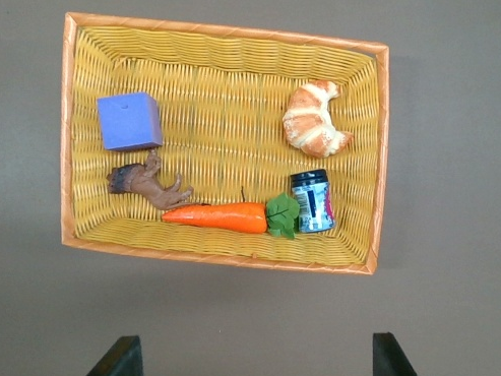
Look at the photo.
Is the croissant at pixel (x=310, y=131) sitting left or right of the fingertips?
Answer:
right
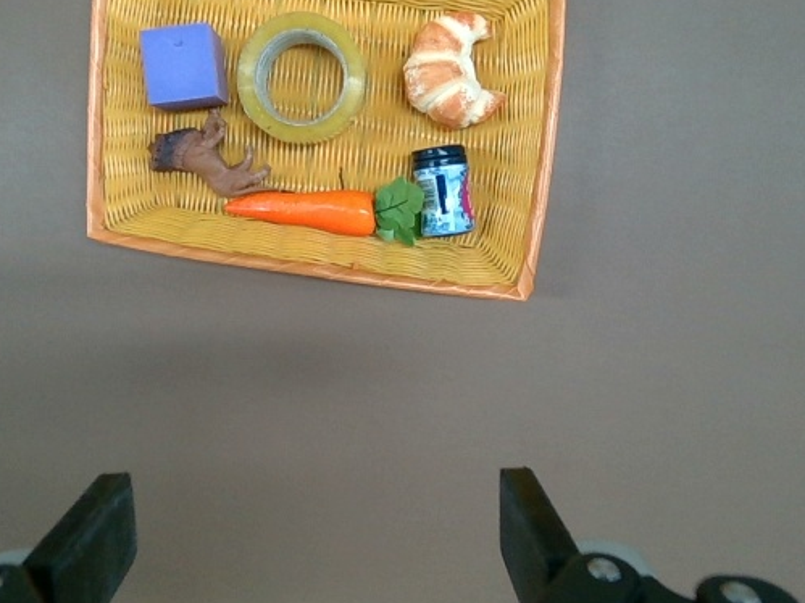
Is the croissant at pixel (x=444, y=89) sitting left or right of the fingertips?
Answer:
right
